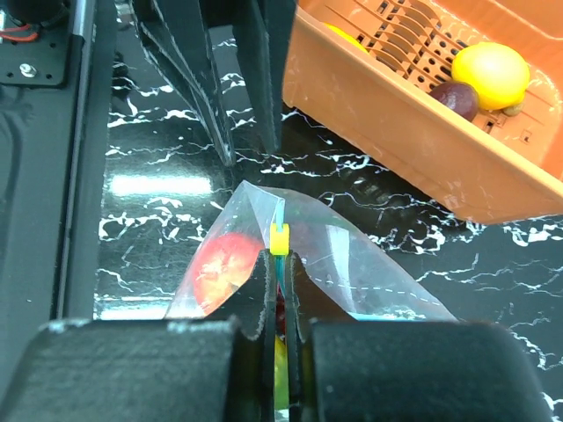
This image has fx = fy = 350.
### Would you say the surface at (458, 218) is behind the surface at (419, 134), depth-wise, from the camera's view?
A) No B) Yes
B)

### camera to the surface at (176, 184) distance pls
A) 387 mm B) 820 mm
A)

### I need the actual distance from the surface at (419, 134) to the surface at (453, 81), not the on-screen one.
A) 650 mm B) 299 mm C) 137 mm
C)

